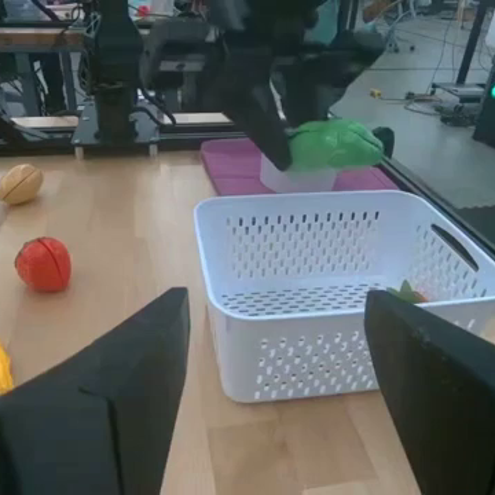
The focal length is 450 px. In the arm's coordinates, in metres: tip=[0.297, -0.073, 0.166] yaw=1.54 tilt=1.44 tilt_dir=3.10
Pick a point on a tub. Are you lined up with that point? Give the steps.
Tub: at (344, 297)
Going straight down, the gripper lands: below the image
Gap right in the image ≈ 0.098 m
Gap up in the image ≈ 0.240 m
Image right, in the arm's axes = (cos(yaw), sin(yaw)) = (cos(1.54), sin(1.54)) = (0.031, 1.000)
Image up, in the arm's axes = (-sin(yaw), cos(yaw)) = (-1.000, 0.031)
Move = gap right × image right + gap up × image up = 0.098 × (0.031, 1.000) + 0.240 × (-1.000, 0.031) = (-0.237, 0.105) m
New position = tip + move = (0.297, -0.073) + (-0.237, 0.105) = (0.060, 0.032) m
Length of the move = √((-0.237)² + 0.105²) = 0.259 m
Lined up (within 0.02 m)? 0.259 ≥ 0.02, so no
